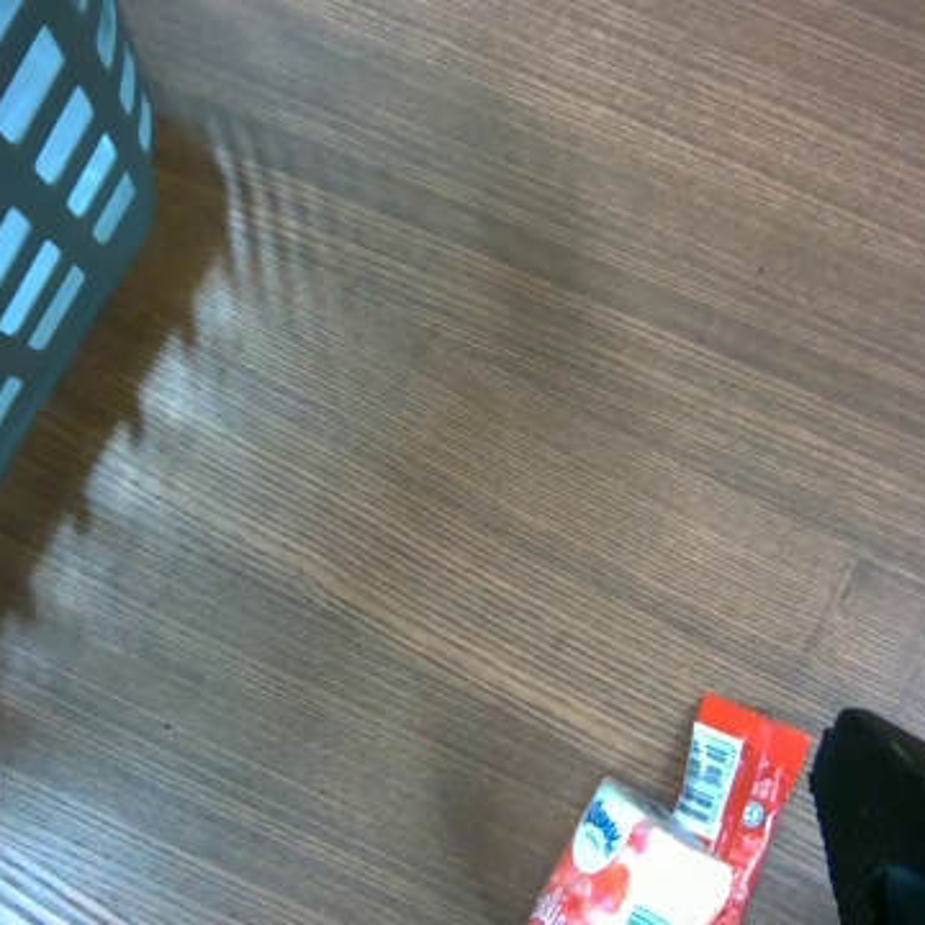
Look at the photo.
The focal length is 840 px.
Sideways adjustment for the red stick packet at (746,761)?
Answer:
Right by 11.0 centimeters
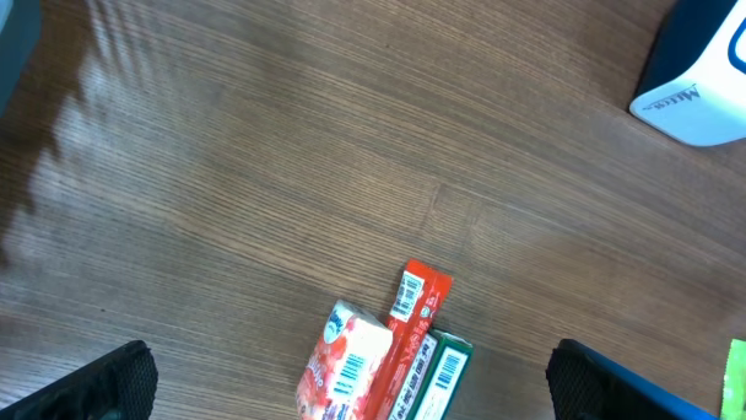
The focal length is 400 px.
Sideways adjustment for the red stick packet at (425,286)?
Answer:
Right by 5.0 centimeters
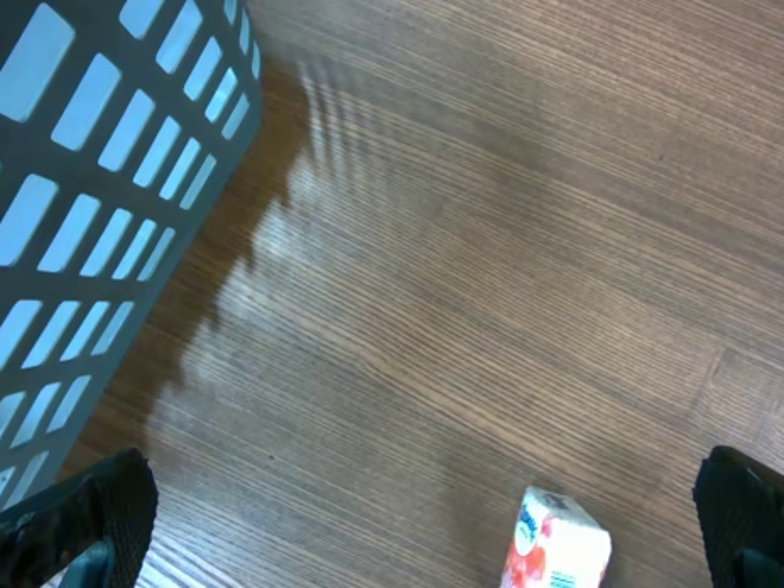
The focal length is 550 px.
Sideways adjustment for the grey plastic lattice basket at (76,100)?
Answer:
Left by 9.2 centimeters
